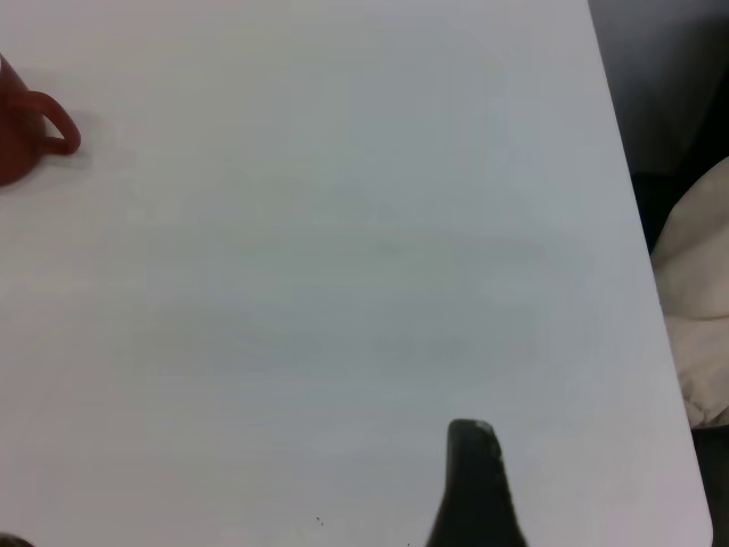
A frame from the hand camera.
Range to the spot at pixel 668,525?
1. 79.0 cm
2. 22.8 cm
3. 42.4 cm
3
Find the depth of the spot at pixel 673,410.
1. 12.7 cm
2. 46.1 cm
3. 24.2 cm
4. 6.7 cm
2
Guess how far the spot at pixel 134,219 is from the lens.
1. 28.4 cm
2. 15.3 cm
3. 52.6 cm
3
